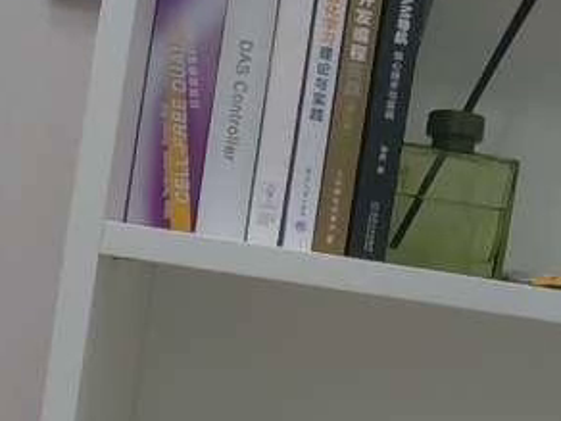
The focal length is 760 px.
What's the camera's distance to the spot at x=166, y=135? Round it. Looks like 18 inches.
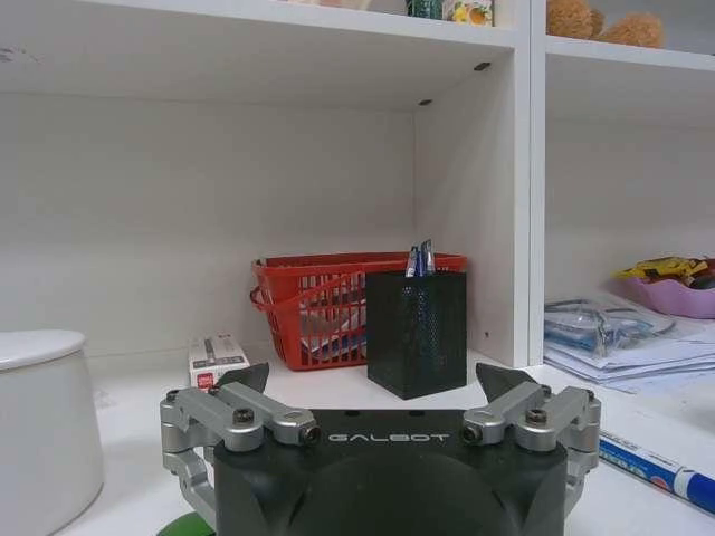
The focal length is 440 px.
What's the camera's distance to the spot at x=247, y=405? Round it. Looks like 5 inches.
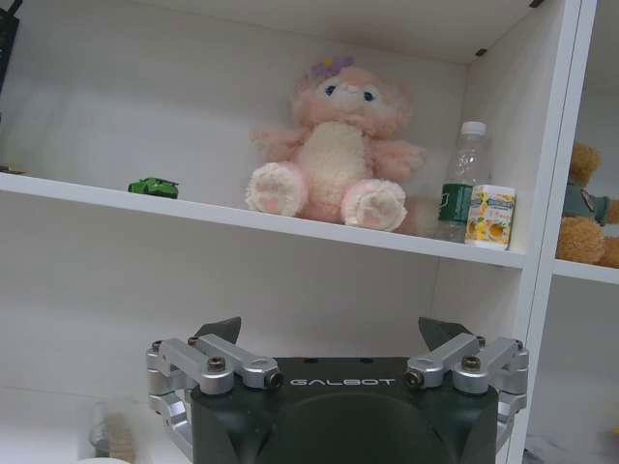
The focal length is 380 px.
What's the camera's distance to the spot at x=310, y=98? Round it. Looks like 22 inches.
